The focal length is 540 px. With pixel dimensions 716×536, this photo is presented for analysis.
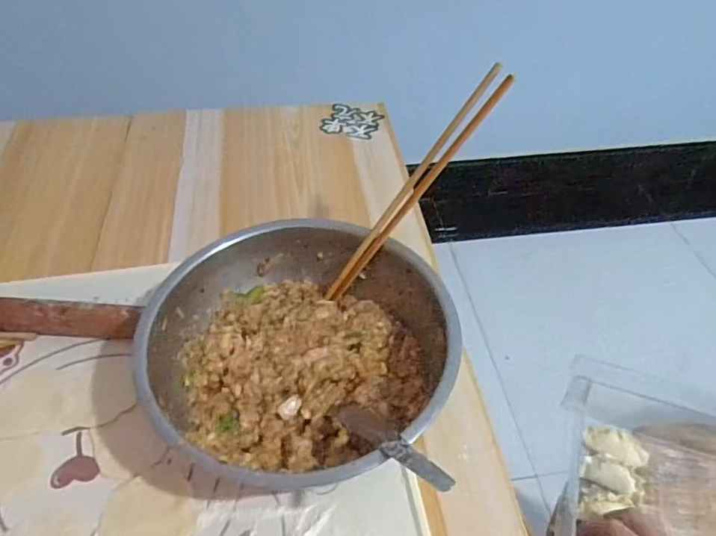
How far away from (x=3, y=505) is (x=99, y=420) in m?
0.079

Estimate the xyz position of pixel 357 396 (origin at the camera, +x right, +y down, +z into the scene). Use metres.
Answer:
(0.000, 0.101, 0.427)

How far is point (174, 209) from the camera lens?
2.004 feet

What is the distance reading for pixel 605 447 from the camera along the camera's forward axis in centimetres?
50.6

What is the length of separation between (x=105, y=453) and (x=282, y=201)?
1.048 ft

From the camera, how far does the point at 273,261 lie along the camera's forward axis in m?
0.485

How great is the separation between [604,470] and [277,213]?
414 mm

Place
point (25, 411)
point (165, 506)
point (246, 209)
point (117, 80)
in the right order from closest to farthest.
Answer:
1. point (165, 506)
2. point (25, 411)
3. point (246, 209)
4. point (117, 80)

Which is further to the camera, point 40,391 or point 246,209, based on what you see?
point 246,209

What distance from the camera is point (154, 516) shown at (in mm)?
380

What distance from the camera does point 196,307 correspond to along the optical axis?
1.491ft

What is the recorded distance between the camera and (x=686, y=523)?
1.553 ft

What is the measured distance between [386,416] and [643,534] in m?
0.205

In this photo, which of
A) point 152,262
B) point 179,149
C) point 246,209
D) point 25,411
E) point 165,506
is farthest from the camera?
point 179,149

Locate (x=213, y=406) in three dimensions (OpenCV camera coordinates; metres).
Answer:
(-0.113, 0.108, 0.422)

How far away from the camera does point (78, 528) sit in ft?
1.219

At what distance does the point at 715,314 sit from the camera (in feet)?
3.926

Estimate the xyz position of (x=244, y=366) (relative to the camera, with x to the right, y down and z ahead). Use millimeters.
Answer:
(-91, 79, 434)

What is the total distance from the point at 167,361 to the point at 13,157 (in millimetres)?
428

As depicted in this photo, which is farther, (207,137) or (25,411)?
(207,137)

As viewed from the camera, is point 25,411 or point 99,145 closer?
point 25,411

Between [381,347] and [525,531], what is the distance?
6.62 inches

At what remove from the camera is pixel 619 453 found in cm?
50.2
